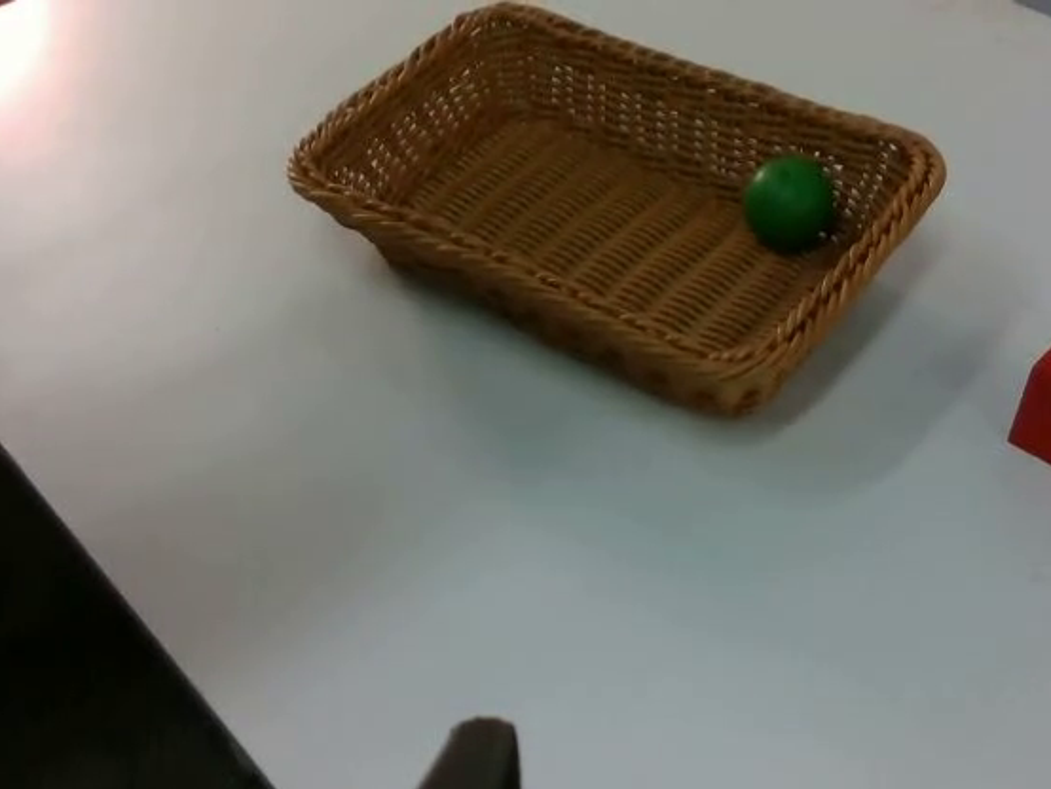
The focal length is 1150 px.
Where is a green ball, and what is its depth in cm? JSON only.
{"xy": [788, 198], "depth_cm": 56.9}
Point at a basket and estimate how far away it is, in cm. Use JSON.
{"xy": [539, 162], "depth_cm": 66.6}
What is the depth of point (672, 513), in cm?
50.7
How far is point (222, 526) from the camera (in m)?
0.515
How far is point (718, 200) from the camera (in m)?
0.634
